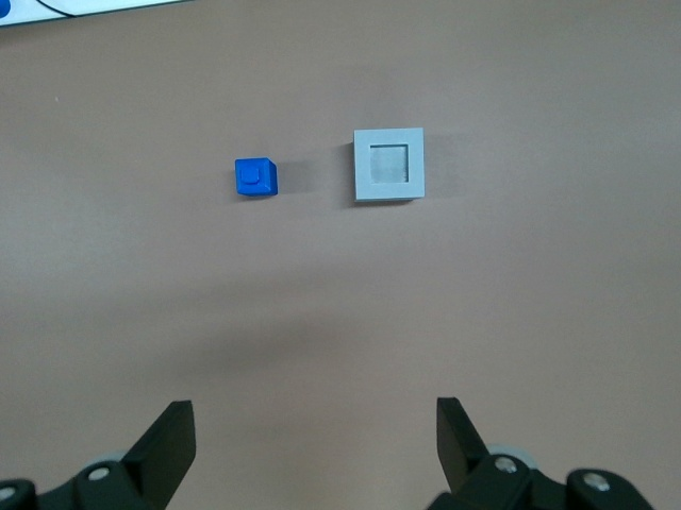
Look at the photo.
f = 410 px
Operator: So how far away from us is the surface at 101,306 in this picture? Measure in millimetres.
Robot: around 631 mm
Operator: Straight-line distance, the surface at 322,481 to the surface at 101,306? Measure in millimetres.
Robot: around 447 mm
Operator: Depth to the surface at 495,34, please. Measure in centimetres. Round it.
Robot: around 60 cm
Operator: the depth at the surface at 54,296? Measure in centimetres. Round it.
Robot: around 63 cm
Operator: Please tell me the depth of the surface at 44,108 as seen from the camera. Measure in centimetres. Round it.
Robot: around 60 cm
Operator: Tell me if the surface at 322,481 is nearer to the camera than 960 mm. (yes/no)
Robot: yes
